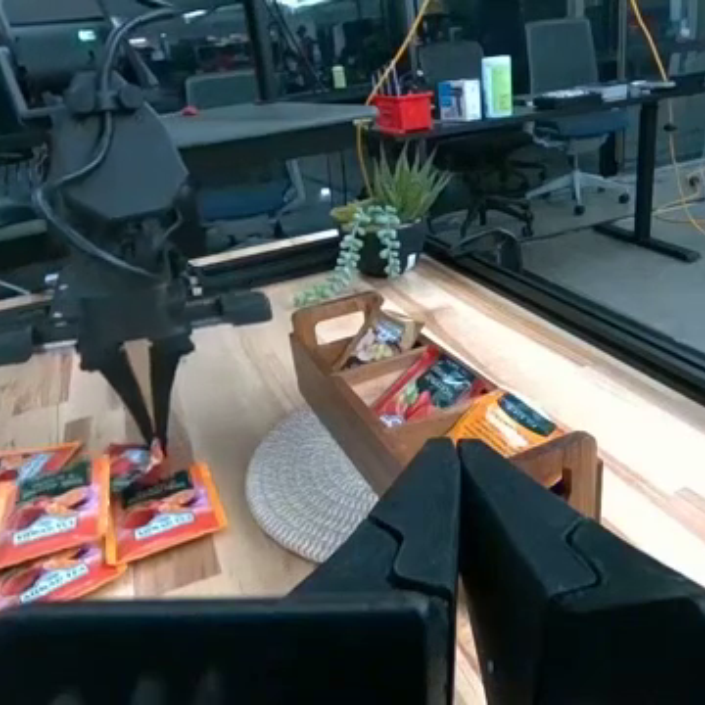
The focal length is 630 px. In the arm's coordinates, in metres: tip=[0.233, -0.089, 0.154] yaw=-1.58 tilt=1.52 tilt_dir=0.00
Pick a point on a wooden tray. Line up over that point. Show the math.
Wooden tray: pixel (341, 392)
Where the gripper would land: below the image
Gap right in the image ≈ -0.062 m
Gap up in the image ≈ 0.246 m
Image right, in the arm's axes = (cos(yaw), sin(yaw)) = (cos(-1.58), sin(-1.58)) = (-0.009, -1.000)
Image up, in the arm's axes = (-sin(yaw), cos(yaw)) = (1.000, -0.009)
Move = gap right × image right + gap up × image up = -0.062 × (-0.009, -1.000) + 0.246 × (1.000, -0.009) = (0.247, 0.060) m
Target = tip + move = (0.233, -0.089) + (0.247, 0.060) = (0.480, -0.029) m
Length of the move = √(0.247² + 0.060²) = 0.254 m
Lined up already (within 0.02 m)? 0.254 ≥ 0.02, so no
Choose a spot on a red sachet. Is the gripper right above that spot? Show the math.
Red sachet: pixel (53, 578)
Where the gripper would land: below the image
Gap right in the image ≈ -0.216 m
Gap up in the image ≈ 0.162 m
Image right, in the arm's axes = (cos(yaw), sin(yaw)) = (cos(-1.58), sin(-1.58)) = (-0.009, -1.000)
Image up, in the arm's axes = (-sin(yaw), cos(yaw)) = (1.000, -0.009)
Move = gap right × image right + gap up × image up = -0.216 × (-0.009, -1.000) + 0.162 × (1.000, -0.009) = (0.164, 0.215) m
Target = tip + move = (0.233, -0.089) + (0.164, 0.215) = (0.397, 0.126) m
Length of the move = √(0.164² + 0.215²) = 0.270 m
Lined up (within 0.02 m)? 0.270 ≥ 0.02, so no
